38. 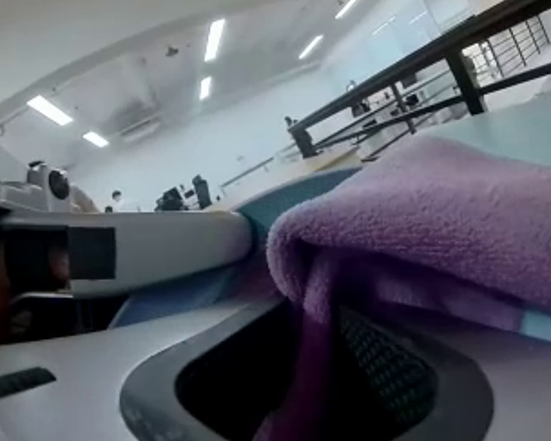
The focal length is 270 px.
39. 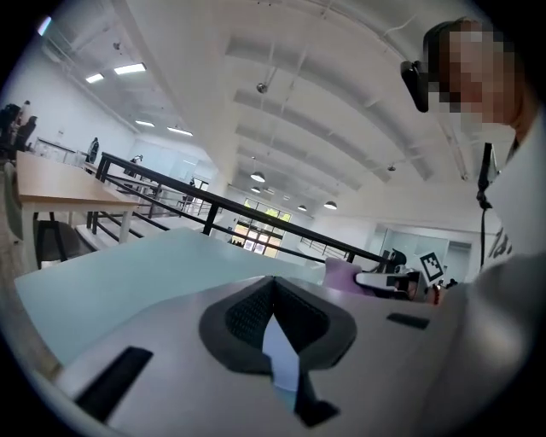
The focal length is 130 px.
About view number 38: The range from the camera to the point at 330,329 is 0.100 m.
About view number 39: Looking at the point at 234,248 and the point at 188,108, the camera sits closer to the point at 234,248.
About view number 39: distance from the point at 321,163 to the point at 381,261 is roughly 4.293 m
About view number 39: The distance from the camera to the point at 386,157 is 2.884 m.
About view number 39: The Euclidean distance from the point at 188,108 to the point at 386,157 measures 5.109 m.
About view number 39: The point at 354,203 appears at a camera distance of 5.231 m.
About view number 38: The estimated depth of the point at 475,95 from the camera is 0.711 m.
